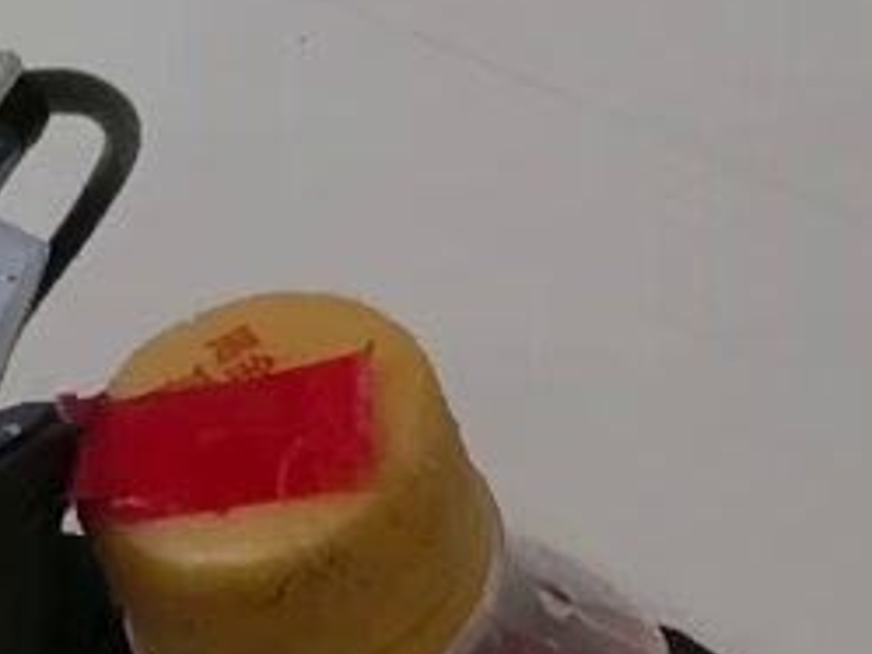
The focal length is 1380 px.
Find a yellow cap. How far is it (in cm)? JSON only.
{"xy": [299, 610], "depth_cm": 9.4}
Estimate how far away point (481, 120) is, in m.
0.377
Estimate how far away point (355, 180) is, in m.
0.371
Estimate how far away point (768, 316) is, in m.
0.312
